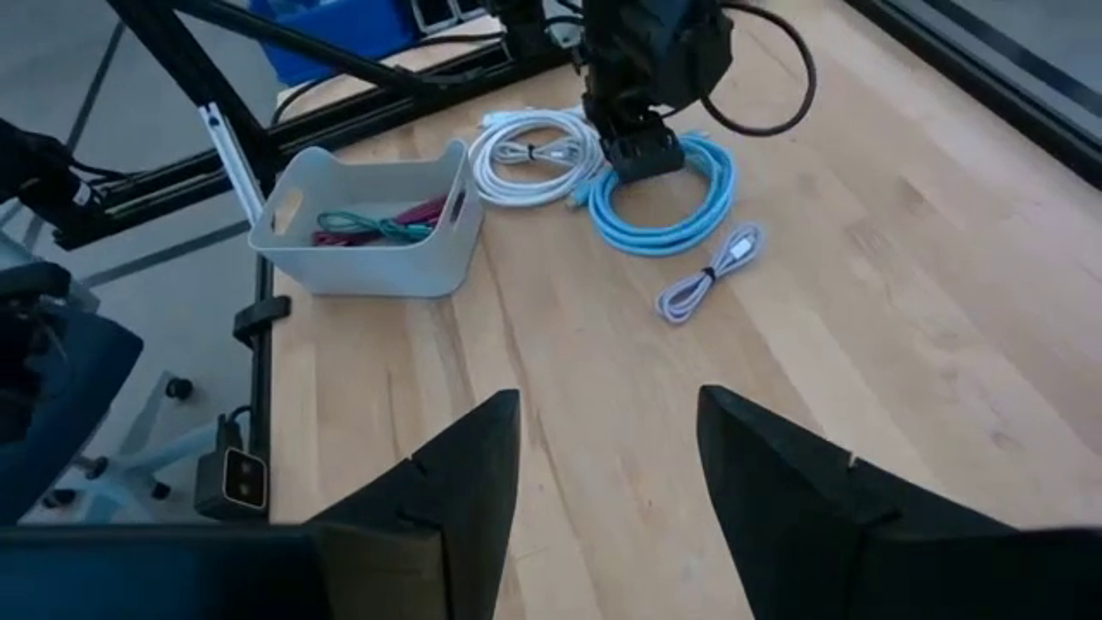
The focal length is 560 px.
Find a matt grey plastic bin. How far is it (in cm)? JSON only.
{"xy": [419, 269], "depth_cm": 49.7}
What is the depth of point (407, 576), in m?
0.048
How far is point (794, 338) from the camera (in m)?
0.432
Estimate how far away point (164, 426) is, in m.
1.568
